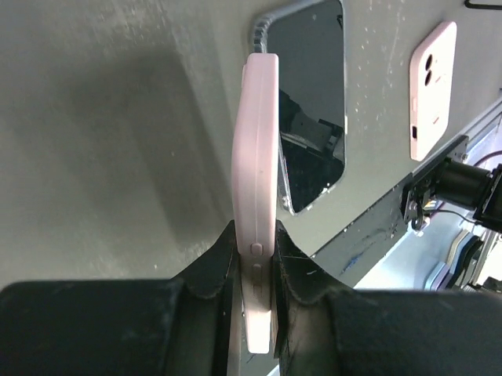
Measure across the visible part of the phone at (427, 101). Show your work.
Physical size: about 15.6 cm
Endpoints: (422, 159), (435, 29)
Size in pixels = sqrt((435 - 422)^2 + (159 - 29)^2) = 131 px
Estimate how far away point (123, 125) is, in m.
0.14
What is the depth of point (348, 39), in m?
0.23
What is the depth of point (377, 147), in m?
0.32
